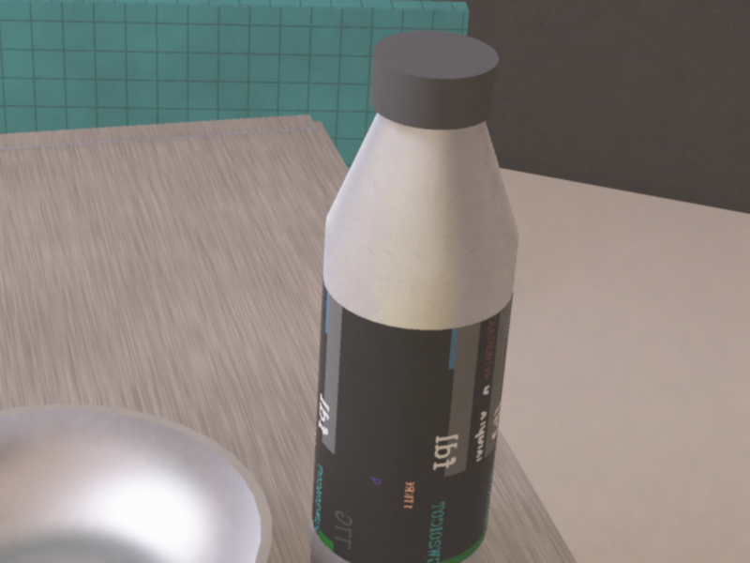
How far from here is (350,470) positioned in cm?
43.6

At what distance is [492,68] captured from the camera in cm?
39.3

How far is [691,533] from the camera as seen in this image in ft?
8.790

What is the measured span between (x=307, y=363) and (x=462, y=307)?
16.2 centimetres

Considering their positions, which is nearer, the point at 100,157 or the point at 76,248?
the point at 76,248

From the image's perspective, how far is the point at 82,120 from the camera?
130.7 centimetres

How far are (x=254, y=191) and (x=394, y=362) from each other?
0.267 metres

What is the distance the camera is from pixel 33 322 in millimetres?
575

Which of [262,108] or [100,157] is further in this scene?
[262,108]

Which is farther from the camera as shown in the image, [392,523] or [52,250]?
[52,250]

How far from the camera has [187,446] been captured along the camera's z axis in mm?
470

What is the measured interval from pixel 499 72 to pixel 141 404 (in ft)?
10.573

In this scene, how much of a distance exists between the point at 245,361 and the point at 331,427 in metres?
0.129

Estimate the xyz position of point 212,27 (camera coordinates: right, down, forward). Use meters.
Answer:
(-0.124, -0.194, 1.277)

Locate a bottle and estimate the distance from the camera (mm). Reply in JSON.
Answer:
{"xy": [414, 315], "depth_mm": 407}

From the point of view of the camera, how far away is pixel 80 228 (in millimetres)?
635

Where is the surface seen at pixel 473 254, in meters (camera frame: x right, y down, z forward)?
(0.024, -0.006, 0.403)

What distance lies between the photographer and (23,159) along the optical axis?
2.241ft
